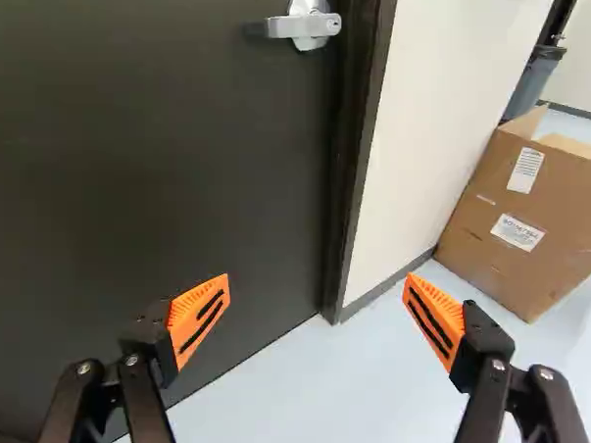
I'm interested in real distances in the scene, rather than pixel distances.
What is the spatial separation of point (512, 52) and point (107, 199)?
100.7 cm

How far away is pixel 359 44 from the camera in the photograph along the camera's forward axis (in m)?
0.397

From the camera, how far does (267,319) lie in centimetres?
76.2

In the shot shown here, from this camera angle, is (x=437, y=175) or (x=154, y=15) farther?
(x=437, y=175)

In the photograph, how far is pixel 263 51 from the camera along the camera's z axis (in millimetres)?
381

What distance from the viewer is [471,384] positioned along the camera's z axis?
0.330ft

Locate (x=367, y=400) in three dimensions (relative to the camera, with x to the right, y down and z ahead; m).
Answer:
(0.232, 0.582, 0.717)

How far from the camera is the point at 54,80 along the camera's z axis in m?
0.288

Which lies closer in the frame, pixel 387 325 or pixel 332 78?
pixel 332 78

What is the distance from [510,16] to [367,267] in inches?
30.05

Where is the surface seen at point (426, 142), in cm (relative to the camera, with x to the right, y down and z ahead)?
(35.3, -21.2, 60.6)

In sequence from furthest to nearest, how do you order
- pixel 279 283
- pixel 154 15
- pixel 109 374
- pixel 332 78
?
pixel 279 283
pixel 332 78
pixel 154 15
pixel 109 374

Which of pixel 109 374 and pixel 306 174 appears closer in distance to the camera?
pixel 109 374

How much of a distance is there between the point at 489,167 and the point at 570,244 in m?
0.360

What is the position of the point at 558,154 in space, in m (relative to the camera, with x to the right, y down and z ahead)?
(0.801, -0.206, 0.643)

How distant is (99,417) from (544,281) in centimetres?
121.8

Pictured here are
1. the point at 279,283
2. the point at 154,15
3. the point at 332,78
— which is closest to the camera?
the point at 154,15

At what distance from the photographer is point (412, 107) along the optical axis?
1.663 feet

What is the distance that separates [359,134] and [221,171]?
0.282 metres

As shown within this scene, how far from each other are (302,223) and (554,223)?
85.0 centimetres

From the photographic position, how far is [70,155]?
329mm

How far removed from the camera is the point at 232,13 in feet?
1.108

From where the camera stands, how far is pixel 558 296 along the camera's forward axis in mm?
752
